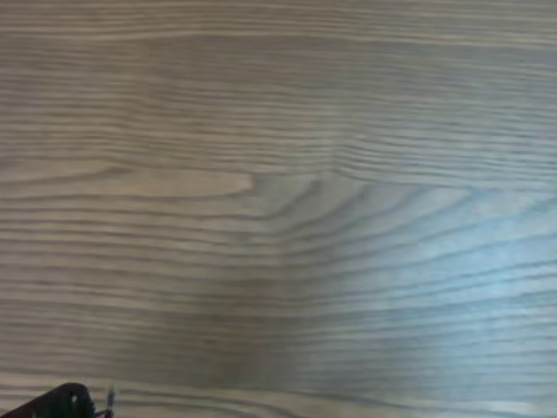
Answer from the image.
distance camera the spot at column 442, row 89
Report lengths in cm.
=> 32.2 cm from the camera.
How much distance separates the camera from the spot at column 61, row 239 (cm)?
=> It's 34.2 cm away.
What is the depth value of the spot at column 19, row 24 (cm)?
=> Looks like 37.5 cm.
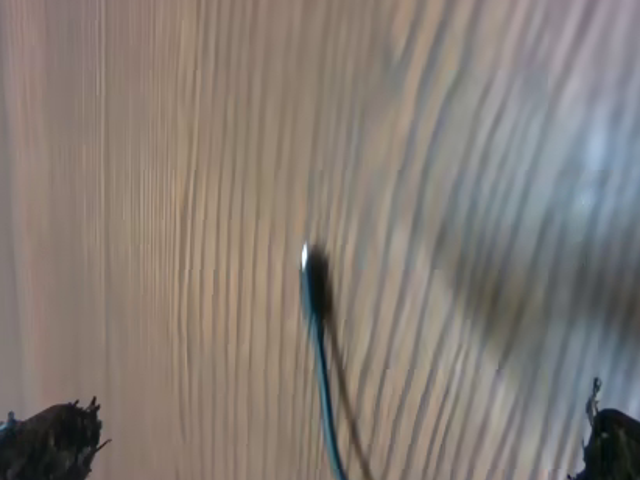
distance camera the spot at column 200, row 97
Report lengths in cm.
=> 24.9 cm from the camera.
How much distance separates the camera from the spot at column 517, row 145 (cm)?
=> It's 15.2 cm away.
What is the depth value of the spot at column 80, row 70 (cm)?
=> Looks like 32.3 cm.
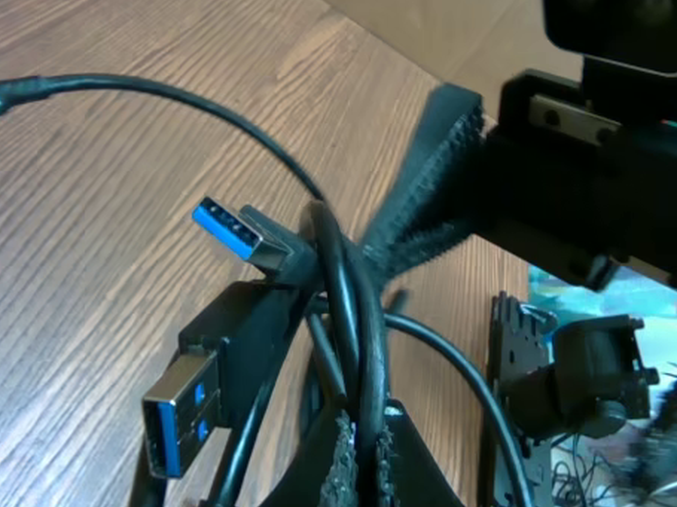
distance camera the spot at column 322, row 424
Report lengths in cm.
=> 8.0 cm from the camera.
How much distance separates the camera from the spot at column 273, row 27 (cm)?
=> It's 68.0 cm away.
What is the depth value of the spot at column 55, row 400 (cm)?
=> Looks like 33.6 cm.
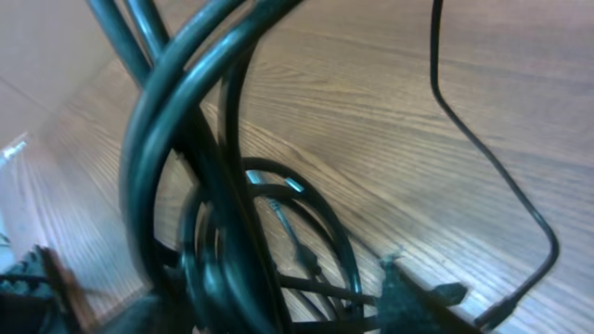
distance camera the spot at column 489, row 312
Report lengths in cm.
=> 25.5 cm from the camera.
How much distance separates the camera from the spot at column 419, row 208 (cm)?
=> It's 32.1 cm away.
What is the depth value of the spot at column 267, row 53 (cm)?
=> Looks like 56.7 cm.
